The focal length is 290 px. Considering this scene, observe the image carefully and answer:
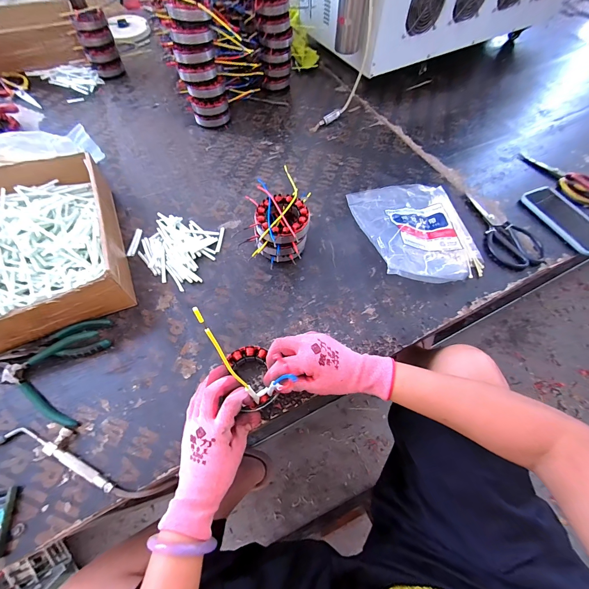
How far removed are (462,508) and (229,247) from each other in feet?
1.698

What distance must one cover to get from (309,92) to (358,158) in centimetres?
32.0

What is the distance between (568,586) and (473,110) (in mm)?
962

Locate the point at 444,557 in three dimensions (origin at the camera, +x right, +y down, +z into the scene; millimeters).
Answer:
(183, 320, 349)

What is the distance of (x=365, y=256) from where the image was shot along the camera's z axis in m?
0.533

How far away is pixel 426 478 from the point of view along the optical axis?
398 mm

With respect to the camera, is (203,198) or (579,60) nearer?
(203,198)

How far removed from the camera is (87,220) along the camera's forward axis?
52.0 cm

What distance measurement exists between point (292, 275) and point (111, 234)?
323 mm

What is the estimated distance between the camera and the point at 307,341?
1.202ft

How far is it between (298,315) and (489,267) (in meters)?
0.355

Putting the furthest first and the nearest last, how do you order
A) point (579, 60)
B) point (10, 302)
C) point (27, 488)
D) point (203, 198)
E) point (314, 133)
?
point (579, 60) → point (314, 133) → point (203, 198) → point (10, 302) → point (27, 488)

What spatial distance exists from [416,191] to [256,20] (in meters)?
0.561

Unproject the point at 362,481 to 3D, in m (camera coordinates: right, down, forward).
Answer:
(0.198, 0.546, 0.837)

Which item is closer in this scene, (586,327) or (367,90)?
(367,90)

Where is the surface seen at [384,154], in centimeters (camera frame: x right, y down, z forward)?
(21.3, -32.9, 67.7)

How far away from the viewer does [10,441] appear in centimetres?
37.0

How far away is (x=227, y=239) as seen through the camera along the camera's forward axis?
551 mm

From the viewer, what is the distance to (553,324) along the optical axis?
1.055 meters

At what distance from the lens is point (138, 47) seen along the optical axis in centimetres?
89.8

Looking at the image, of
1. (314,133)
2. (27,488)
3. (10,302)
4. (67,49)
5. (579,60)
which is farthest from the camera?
(579,60)

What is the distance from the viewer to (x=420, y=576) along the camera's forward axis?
1.136 ft

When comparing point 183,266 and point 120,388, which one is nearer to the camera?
point 120,388
